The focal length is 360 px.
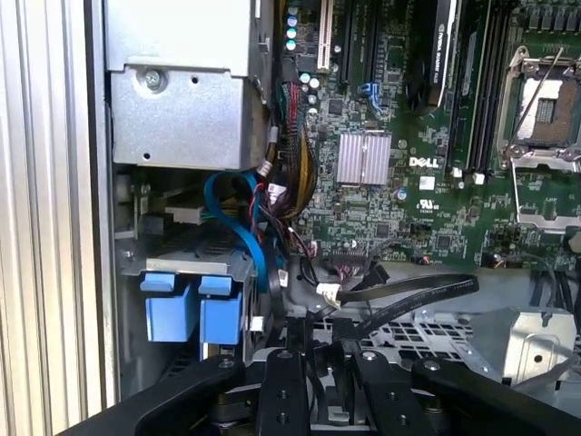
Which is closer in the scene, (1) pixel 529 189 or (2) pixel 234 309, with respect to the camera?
(2) pixel 234 309

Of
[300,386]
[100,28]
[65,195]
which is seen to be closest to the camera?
[300,386]

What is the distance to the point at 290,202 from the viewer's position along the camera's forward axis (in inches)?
10.17

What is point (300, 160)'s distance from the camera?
24.0 cm

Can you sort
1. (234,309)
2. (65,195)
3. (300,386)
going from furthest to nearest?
1. (65,195)
2. (234,309)
3. (300,386)

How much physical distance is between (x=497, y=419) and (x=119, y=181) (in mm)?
187

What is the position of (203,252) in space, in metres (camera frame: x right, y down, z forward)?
(-0.051, 0.018, 0.212)

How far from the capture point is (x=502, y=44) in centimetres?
28.8

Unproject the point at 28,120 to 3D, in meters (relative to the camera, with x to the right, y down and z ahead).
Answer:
(-0.243, -0.094, 0.328)

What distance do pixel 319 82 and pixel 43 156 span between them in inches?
10.41

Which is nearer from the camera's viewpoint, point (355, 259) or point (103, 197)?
point (103, 197)

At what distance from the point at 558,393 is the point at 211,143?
0.307 m

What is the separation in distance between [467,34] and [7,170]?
1.389 feet

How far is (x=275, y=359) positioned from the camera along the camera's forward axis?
10.9 centimetres

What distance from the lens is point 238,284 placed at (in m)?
0.204

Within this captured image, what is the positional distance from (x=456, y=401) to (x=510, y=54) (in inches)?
12.21

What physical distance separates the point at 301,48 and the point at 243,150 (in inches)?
6.30

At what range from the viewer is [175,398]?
89mm

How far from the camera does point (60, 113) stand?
0.327 metres

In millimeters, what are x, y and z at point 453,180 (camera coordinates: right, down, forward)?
(144, -37, 318)

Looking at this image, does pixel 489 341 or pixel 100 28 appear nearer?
pixel 100 28

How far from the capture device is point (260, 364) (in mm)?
113

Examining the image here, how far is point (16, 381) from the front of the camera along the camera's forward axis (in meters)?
0.373
